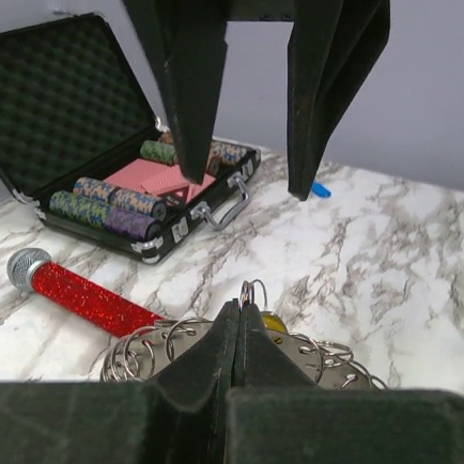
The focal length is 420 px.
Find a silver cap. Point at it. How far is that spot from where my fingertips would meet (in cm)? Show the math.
Where the fingertips would meet: at (241, 314), depth ≈ 14.9 cm
Silver cap: at (25, 262), depth ≈ 46.9 cm
Ahead = object depth - fingertip depth = 46.9 - 14.9 = 32.0 cm
Right of the fingertips ≈ -25.8 cm
Down from the fingertips ≈ -1.8 cm
Straight-line distance = √(ahead² + right² + down²) = √(32.0² + (-25.8)² + (-1.8)²) = 41.1 cm
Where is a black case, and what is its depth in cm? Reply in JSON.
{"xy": [48, 98], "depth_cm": 61.8}
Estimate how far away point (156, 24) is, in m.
0.145
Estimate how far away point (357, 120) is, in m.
0.720
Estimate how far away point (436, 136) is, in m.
0.676
